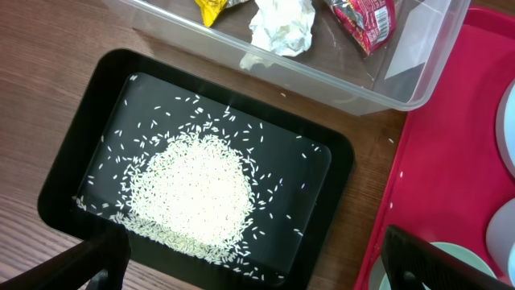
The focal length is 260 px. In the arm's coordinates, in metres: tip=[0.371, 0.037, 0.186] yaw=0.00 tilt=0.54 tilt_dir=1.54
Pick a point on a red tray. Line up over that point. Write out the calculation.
Red tray: at (451, 181)
Going straight down, the gripper lands at: (253, 191)
Gap right in the picture ≈ 0.224 m
Gap up in the picture ≈ 0.012 m
Picture right, in the arm's axes = (cos(yaw), sin(yaw)) = (cos(0.00), sin(0.00)) = (1.000, 0.000)
Picture up, in the arm's axes = (-sin(yaw), cos(yaw)) = (0.000, 1.000)
Move = gap right × picture right + gap up × picture up = 0.224 × (1.000, 0.000) + 0.012 × (0.000, 1.000) = (0.224, 0.012) m
Target = tip + move = (0.371, 0.037) + (0.224, 0.012) = (0.595, 0.049) m
Length of the move = √(0.224² + 0.012²) = 0.224 m
Already lined up (within 0.02 m)? 0.224 ≥ 0.02, so no
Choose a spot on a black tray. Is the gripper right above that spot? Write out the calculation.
Black tray: at (133, 79)
Going straight down, the gripper lands at: (253, 191)
Gap right in the picture ≈ -0.135 m
Gap up in the picture ≈ 0.122 m
Picture right, in the arm's axes = (cos(yaw), sin(yaw)) = (cos(0.00), sin(0.00)) = (1.000, 0.000)
Picture up, in the arm's axes = (-sin(yaw), cos(yaw)) = (0.000, 1.000)
Move = gap right × picture right + gap up × picture up = -0.135 × (1.000, 0.000) + 0.122 × (0.000, 1.000) = (-0.135, 0.122) m
Target = tip + move = (0.371, 0.037) + (-0.135, 0.122) = (0.236, 0.159) m
Length of the move = √((-0.135)² + 0.122²) = 0.182 m
Lined up (within 0.02 m)? 0.182 ≥ 0.02, so no
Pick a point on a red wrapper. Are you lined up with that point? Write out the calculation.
Red wrapper: at (365, 16)
Going straight down, the gripper lands at: (253, 191)
Gap right in the picture ≈ 0.107 m
Gap up in the picture ≈ 0.173 m
Picture right, in the arm's axes = (cos(yaw), sin(yaw)) = (cos(0.00), sin(0.00)) = (1.000, 0.000)
Picture up, in the arm's axes = (-sin(yaw), cos(yaw)) = (0.000, 1.000)
Move = gap right × picture right + gap up × picture up = 0.107 × (1.000, 0.000) + 0.173 × (0.000, 1.000) = (0.107, 0.173) m
Target = tip + move = (0.371, 0.037) + (0.107, 0.173) = (0.478, 0.210) m
Length of the move = √(0.107² + 0.173²) = 0.203 m
Lined up (within 0.02 m)? 0.203 ≥ 0.02, so no
